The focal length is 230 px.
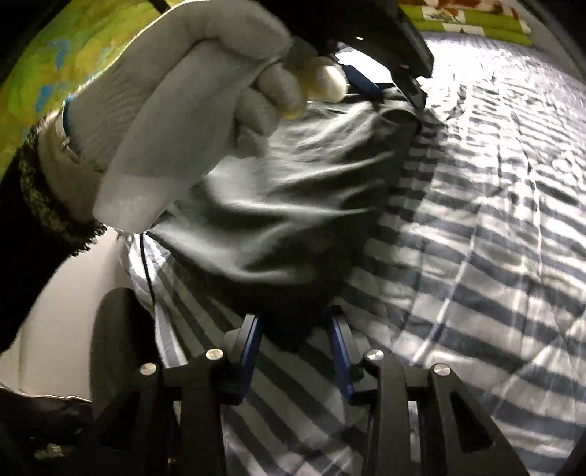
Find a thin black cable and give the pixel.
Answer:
(146, 271)

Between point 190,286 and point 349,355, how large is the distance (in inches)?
5.79

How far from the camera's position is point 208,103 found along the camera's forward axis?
6.9cm

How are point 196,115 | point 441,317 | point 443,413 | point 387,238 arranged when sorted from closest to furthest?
point 443,413 < point 196,115 < point 441,317 < point 387,238

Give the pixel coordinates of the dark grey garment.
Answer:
(278, 204)

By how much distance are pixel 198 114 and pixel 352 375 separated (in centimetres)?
11.7

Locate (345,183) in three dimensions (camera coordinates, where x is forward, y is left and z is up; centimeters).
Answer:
(15.9, -3.8, 5.1)

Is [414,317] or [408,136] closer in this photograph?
[414,317]

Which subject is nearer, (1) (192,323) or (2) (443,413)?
(2) (443,413)

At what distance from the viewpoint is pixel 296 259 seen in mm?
140

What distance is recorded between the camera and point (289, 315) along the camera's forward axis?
0.432 ft

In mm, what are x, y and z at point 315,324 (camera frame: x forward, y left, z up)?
(125, -12, -42)

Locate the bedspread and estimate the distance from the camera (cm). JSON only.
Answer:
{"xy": [476, 238], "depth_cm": 10.9}

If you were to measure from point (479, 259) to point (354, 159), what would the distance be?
0.403 ft

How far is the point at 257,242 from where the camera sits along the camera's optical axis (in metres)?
0.155

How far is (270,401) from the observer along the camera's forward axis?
107mm

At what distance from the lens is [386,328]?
0.363 feet

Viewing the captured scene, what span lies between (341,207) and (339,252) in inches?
1.28

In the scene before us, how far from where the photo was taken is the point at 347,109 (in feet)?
0.708

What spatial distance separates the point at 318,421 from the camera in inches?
3.58
